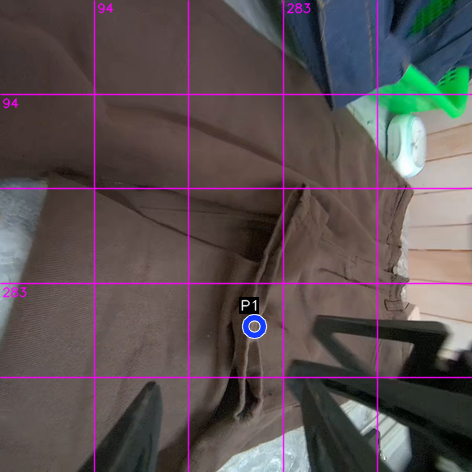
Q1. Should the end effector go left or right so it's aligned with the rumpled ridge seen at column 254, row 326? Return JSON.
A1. {"estimate": "right"}

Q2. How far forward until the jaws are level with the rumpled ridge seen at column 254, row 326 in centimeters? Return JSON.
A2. {"estimate_cm": 9.8}

